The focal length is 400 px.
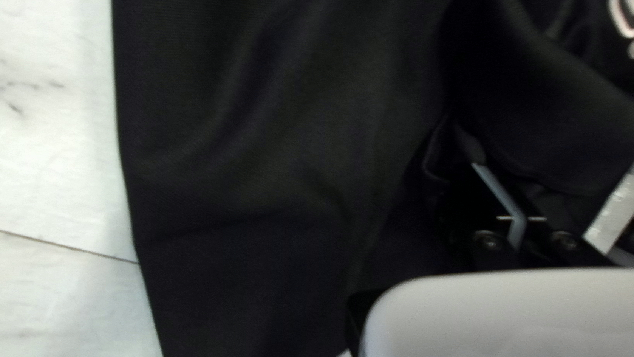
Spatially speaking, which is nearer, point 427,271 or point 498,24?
point 498,24

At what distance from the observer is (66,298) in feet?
0.46

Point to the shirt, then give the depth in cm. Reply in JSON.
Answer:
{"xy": [264, 167], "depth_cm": 13.9}

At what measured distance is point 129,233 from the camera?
0.464 ft

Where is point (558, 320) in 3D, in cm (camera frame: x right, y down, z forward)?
(4.2, 2.5, 7.0)

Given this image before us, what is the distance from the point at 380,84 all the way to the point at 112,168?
0.10 m

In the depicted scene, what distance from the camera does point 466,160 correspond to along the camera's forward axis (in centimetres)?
17.0

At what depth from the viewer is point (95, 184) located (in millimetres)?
129

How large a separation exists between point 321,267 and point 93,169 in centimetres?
9.6

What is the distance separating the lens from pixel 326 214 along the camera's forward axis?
16.1 centimetres

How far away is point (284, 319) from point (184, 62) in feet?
0.37

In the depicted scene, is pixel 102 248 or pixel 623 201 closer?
pixel 102 248

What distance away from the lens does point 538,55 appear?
14.2cm

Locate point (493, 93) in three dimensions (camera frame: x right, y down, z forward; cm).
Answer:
(7.0, -3.3, 15.9)

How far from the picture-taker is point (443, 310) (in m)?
0.07

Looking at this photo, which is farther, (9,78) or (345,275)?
(345,275)

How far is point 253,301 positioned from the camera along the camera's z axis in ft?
0.53

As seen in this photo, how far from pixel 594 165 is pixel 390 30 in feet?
0.34
